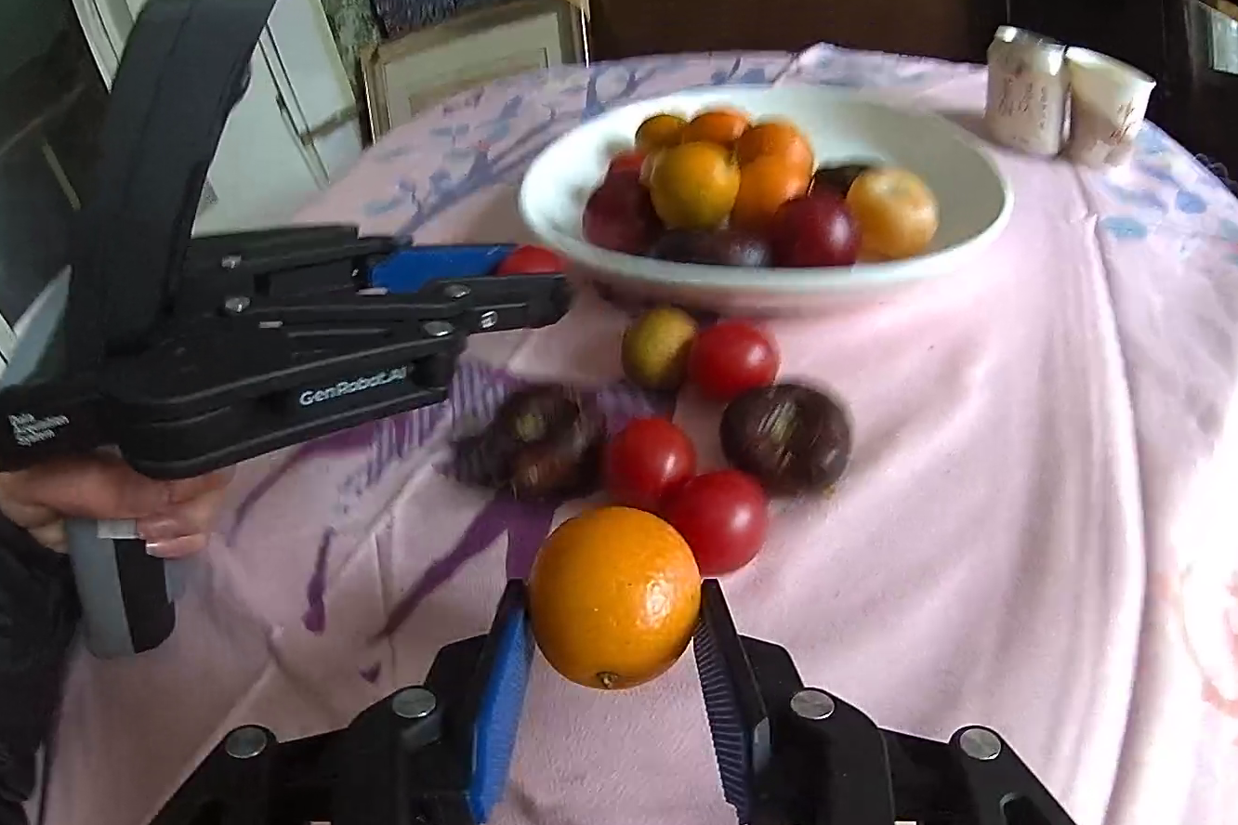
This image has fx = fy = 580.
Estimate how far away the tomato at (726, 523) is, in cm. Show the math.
True span ≈ 2.7 cm
Endpoints: (696, 477), (750, 560)
Span in the image = √((750 − 696)² + (560 − 477)²) = 99 px
Distance from the camera = focal length × true span / span in the image = 580 × 2.7 / 99 = 15.8 cm
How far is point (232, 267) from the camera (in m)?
0.139
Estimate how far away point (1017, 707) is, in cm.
11.1
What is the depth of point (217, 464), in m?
0.099
